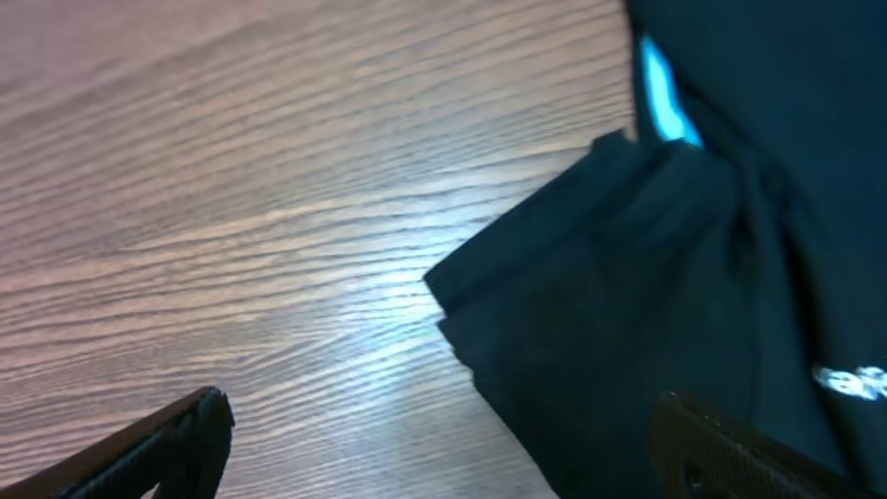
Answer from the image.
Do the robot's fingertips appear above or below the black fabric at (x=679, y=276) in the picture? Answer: The robot's fingertips appear below the black fabric at (x=679, y=276) in the picture.
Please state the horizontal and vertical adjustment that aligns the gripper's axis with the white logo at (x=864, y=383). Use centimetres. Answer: Shift 18.7 cm right and 6.5 cm down.
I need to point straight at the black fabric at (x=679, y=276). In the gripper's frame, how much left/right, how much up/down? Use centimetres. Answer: Go 11.9 cm right and 3.4 cm down.
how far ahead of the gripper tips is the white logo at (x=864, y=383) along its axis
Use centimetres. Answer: The white logo at (x=864, y=383): 8.4 cm.
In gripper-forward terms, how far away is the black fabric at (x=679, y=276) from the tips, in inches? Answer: About 5.0 in.
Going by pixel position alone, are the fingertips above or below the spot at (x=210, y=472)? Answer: In the 2D image, the fingertips are above the spot at (x=210, y=472).
